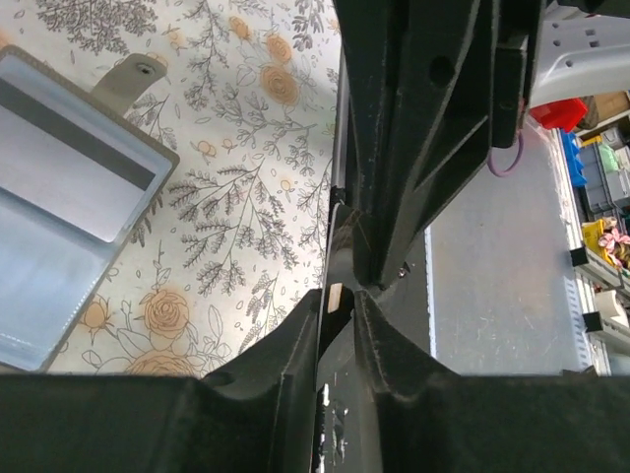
Depth reading at the spot at pixel column 439, row 301? (in m) Number only. 0.415
For the spot at pixel column 482, row 154 and the spot at pixel column 13, row 233, which is farther from the camera? spot at pixel column 13, row 233
Along the viewing direction, how far away is the spot at pixel column 497, row 116? (in m) Number only. 0.167
What's the extra depth of the spot at pixel column 45, row 361 beyond the spot at pixel column 360, row 200? (in m) Number only. 0.050
Next, the distance between the spot at pixel column 13, row 233 and the spot at pixel column 300, row 447. (in m) Number only. 0.204
What distance is the spot at pixel column 300, row 447 from the camera at? (in m) Number only. 0.068
Estimate the true distance between the spot at pixel column 45, row 361 and the spot at pixel column 439, row 301. (in m) Number only. 0.327
how far is the spot at pixel column 497, row 116 from the spot at pixel column 360, row 200 in real life
(in m) Number only. 0.068
